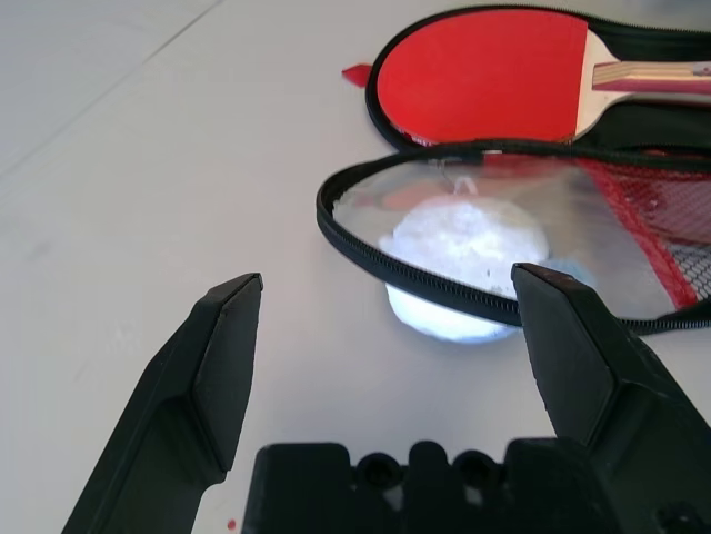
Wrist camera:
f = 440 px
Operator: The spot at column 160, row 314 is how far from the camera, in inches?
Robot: I'd say 12.4 inches.
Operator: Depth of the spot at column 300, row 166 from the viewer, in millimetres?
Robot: It's about 360 millimetres away.
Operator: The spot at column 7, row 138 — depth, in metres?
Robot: That's 0.456 metres.
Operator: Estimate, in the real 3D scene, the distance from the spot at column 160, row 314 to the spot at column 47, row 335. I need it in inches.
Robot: Roughly 3.6 inches in a straight line.
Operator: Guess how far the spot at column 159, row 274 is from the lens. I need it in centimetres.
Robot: Maybe 33.3 centimetres.
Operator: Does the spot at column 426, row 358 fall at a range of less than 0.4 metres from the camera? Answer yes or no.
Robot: Yes
